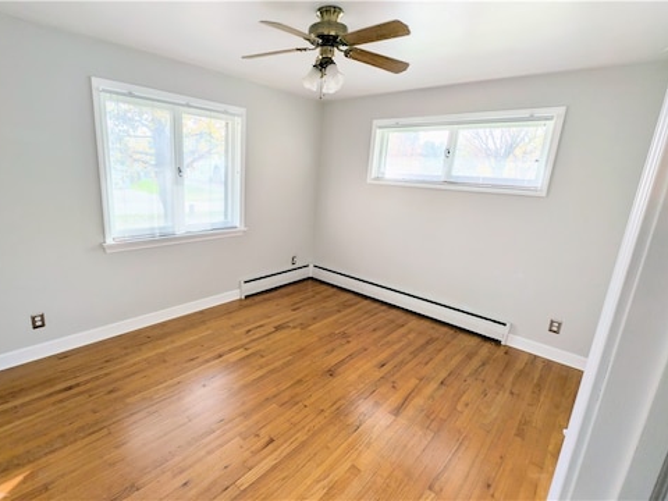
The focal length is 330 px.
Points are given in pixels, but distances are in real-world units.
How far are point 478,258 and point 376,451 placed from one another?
80.6 inches

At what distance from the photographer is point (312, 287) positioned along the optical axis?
13.8 ft

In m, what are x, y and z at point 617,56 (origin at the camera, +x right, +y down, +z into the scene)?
(1.75, -1.23, 2.38)

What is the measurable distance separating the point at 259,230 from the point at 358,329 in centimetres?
152

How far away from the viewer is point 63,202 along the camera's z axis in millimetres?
2143

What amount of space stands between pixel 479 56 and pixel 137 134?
8.43ft

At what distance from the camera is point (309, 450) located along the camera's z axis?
5.83ft

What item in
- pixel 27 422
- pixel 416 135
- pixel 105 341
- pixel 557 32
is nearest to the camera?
pixel 27 422

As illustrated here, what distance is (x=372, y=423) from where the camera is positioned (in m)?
2.03

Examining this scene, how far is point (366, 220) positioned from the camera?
12.9 feet

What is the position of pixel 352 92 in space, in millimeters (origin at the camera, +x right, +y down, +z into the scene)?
(163, -1641, 3532)

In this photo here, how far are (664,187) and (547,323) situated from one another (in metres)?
3.03

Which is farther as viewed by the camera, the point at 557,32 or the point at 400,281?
the point at 400,281

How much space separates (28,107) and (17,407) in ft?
6.08

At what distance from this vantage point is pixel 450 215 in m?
3.34

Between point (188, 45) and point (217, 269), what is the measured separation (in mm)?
1982

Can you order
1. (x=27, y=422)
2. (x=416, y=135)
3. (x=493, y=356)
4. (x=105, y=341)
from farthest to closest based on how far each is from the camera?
(x=416, y=135) → (x=493, y=356) → (x=105, y=341) → (x=27, y=422)

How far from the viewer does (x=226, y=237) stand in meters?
3.34

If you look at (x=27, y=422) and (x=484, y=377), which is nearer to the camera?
(x=27, y=422)

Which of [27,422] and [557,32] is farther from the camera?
[557,32]

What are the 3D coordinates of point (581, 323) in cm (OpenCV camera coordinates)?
(188, 57, 289)

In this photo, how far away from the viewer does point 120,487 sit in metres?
1.42

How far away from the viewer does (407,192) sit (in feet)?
11.8
